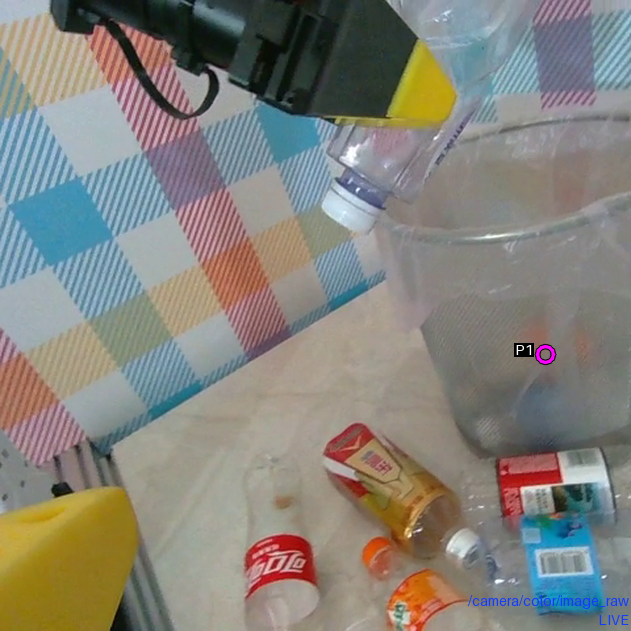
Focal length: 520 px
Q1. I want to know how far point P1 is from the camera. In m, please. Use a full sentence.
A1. Point P1 appears at a camera distance of 0.400m.

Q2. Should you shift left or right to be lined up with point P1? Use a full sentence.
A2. To reach point P1, the hand has to go right.

